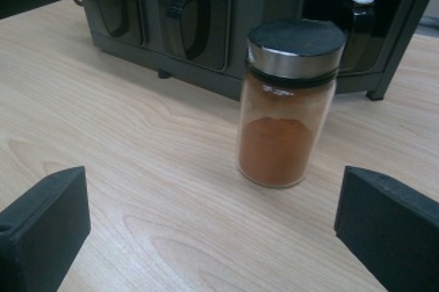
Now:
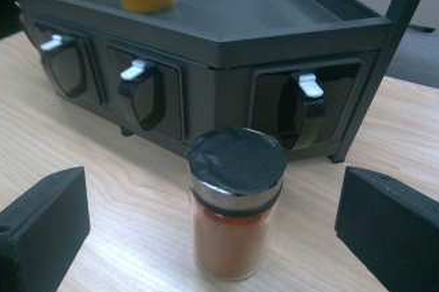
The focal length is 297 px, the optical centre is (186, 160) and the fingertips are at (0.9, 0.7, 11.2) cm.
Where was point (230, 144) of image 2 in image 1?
[287, 27]
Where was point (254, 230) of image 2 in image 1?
[308, 114]
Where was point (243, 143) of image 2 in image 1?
[300, 26]
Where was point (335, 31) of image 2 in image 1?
out of view
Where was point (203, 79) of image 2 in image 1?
out of view
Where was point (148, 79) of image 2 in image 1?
[193, 2]
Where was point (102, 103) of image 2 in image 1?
[142, 44]
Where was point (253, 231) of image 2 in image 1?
[307, 116]
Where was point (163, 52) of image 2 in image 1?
out of view
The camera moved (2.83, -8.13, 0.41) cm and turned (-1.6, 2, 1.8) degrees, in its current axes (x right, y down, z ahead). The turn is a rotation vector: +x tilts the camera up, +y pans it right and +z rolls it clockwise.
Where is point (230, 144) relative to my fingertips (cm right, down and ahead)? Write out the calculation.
Same point in image 1: (287, 27)
Lens distortion: small
Without the rotation = (287, 27) rotated by (1.6, -2, -1.8) degrees = (272, 15)
Disparity in y = 15 - 144 = -129 px
Pixels from centre = 15 - 160 = -145 px
Depth = (focal length × move down - pixels from centre × move ahead) / disparity = (297 × (-8.13) - (-145) × 0.41) / (-129) = (-2414.61 - (-59.45)) / (-129) = -2355.16 / (-129) = 18.3 cm
Right of the camera = (x - centre x) × depth / focal length = (230 - 186) × 18.3 / 297 = 2.7 cm
Down from the camera = (y - centre y) × depth / focal length = (144 - 160) × 18.3 / 297 = -1.0 cm
From the fingertips = (right, down, depth) - fingertips = (2.7, -1.0, 18.3) - (0.9, 0.7, 11.2) = (1.8, -1.7, 7.1) cm
Is that point where the fingertips would close? no
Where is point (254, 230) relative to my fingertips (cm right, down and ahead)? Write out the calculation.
Same point in image 1: (308, 114)
Lens distortion: small
Without the rotation = (308, 114) rotated by (1.6, -2, -1.8) degrees = (295, 103)
Disparity in y = 103 - 230 = -127 px
Pixels from centre = 103 - 160 = -57 px
Depth = (focal length × move down - pixels from centre × move ahead) / disparity = (297 × (-8.13) - (-57) × 0.41) / (-127) = (-2414.61 - (-23.37)) / (-127) = -2391.24 / (-127) = 18.8 cm
Right of the camera = (x - centre x) × depth / focal length = (254 - 186) × 18.8 / 297 = 4.3 cm
Down from the camera = (y - centre y) × depth / focal length = (230 - 160) × 18.8 / 297 = 4.4 cm
From the fingertips = (right, down, depth) - fingertips = (4.3, 4.4, 18.8) - (0.9, 0.7, 11.2) = (3.4, 3.7, 7.6) cm
Is that point where the fingertips would close? no
